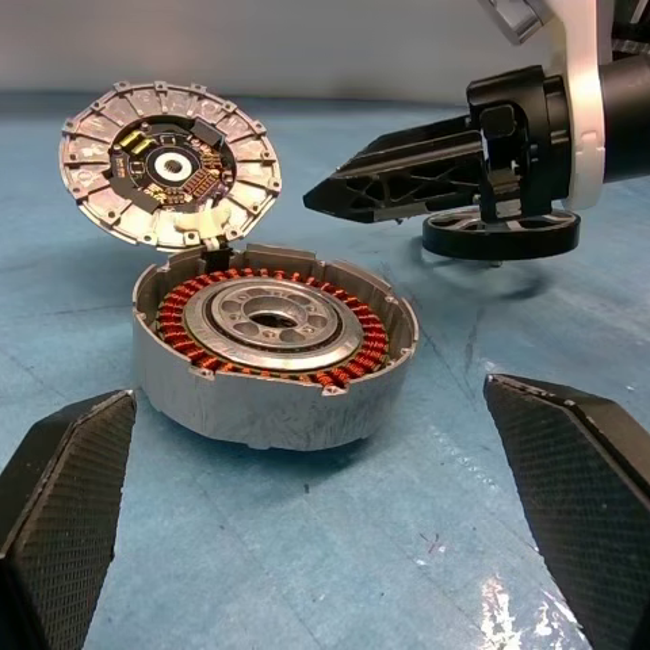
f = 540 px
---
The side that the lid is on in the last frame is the left.
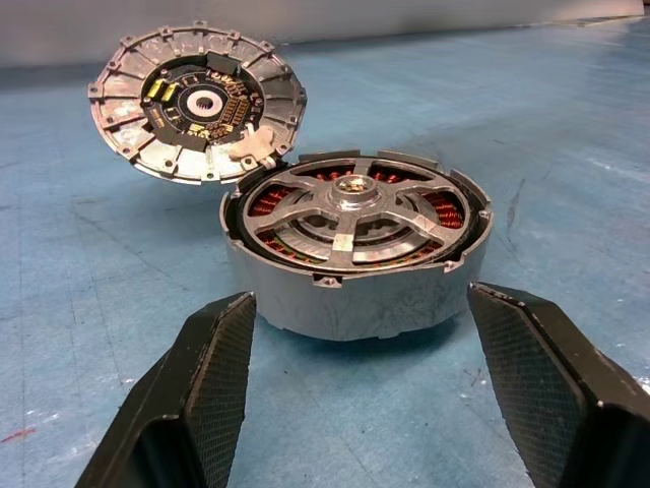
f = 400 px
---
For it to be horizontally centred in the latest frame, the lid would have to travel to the right.
